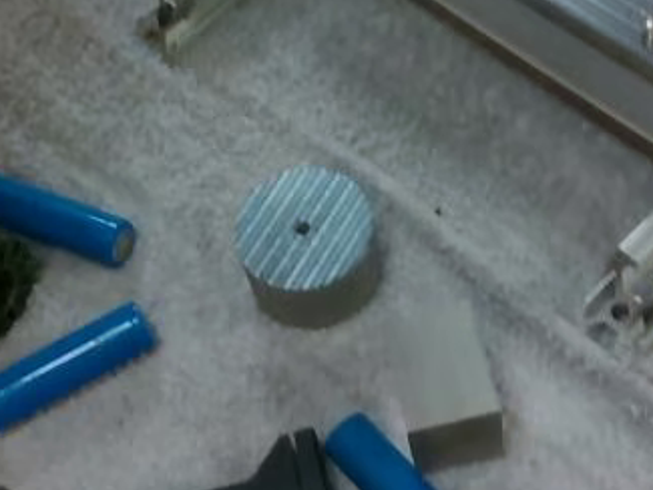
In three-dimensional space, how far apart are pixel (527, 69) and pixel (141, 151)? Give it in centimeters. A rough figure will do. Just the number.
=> 16
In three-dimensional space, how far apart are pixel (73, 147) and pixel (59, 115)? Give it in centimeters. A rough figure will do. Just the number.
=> 2
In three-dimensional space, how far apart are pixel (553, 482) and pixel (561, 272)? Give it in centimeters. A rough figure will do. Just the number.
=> 8
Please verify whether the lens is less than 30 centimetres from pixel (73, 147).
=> No.
